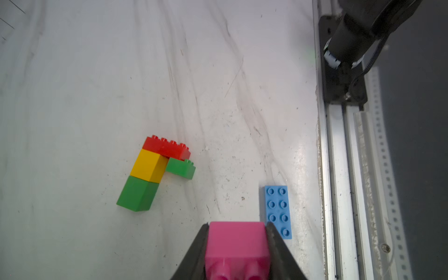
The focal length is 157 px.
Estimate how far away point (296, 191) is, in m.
0.24
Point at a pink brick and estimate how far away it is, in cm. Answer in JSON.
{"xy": [238, 242], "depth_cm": 7.4}
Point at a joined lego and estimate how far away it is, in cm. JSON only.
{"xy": [154, 167], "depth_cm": 22.4}
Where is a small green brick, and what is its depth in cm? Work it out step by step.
Pixel: (180, 168)
Edge pixels: (168, 162), (194, 171)
Apparent size = sqrt((194 - 168)^2 + (171 - 162)^2) = 28 px
True size: about 4.1 cm
Depth = focal length * true size / apparent size = 157 * 4.1 / 28 = 23.0 cm
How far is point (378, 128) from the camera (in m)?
0.26
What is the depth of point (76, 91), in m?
0.31
